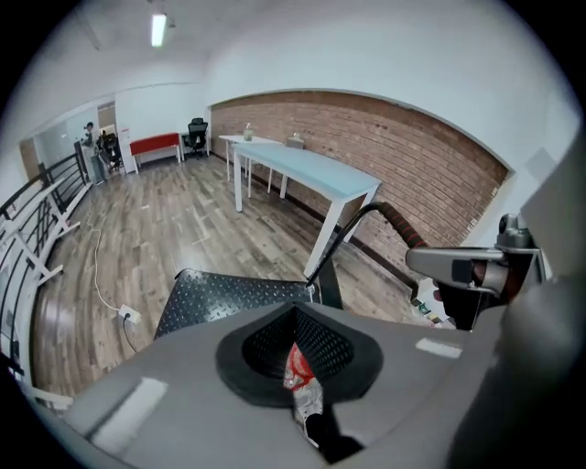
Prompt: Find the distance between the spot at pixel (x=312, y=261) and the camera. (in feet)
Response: Depth: 3.1 ft.

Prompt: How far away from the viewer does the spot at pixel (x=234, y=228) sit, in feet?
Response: Maybe 4.3 ft.

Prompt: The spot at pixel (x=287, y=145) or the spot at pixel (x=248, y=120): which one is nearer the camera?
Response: Pretty sure it's the spot at pixel (x=287, y=145).

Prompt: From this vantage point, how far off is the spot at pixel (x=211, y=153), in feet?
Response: Close to 11.3 ft.

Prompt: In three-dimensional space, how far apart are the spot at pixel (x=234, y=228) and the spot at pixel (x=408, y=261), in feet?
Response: Somewhere around 4.5 ft.

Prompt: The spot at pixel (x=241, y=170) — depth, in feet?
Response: Close to 8.5 ft.

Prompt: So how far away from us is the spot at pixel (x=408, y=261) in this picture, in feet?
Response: About 0.8 ft.

